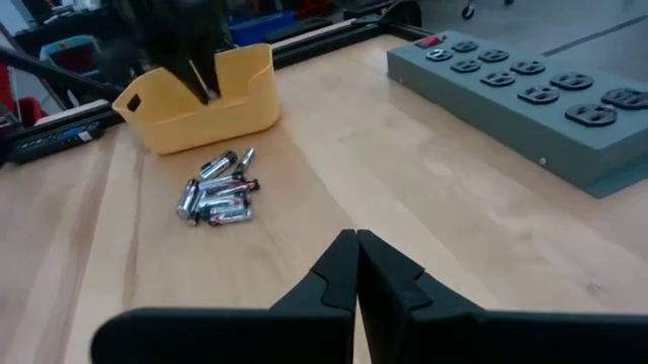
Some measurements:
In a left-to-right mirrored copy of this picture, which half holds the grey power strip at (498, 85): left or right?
left
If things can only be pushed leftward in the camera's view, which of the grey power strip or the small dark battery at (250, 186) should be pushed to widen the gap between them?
the small dark battery
